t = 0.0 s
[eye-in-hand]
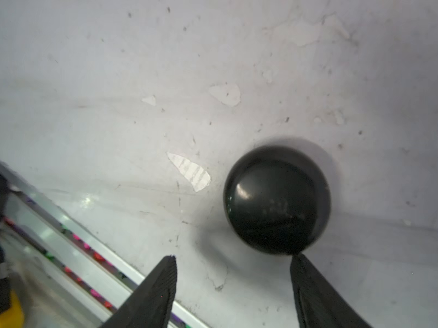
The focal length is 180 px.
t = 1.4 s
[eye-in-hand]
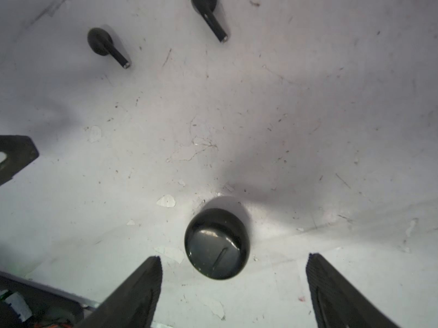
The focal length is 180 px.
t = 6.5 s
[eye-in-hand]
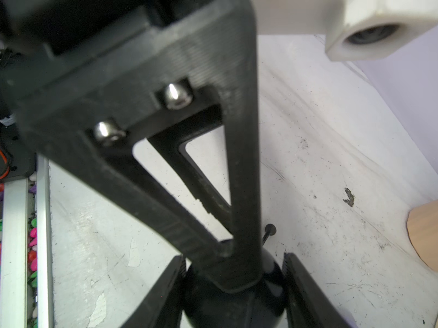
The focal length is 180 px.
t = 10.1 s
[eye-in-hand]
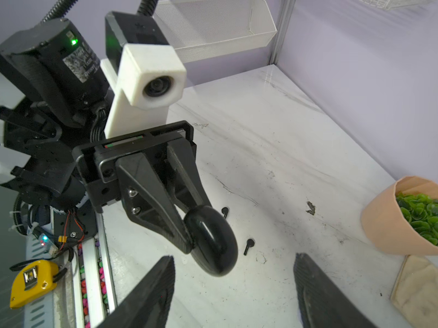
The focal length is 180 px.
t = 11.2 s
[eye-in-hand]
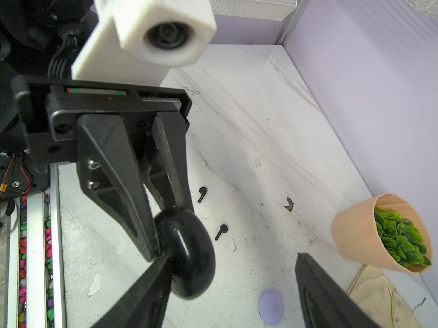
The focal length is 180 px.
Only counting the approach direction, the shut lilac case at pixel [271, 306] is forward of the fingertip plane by 5 in.
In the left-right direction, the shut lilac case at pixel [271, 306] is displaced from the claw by 3 in to the right.
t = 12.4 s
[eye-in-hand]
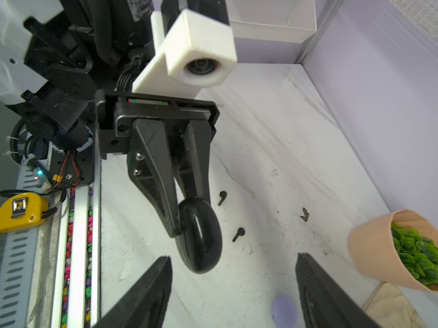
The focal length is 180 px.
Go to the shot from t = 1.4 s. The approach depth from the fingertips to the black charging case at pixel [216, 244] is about 1 in.
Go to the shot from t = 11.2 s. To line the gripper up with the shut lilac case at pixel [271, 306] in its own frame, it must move 11 in down.
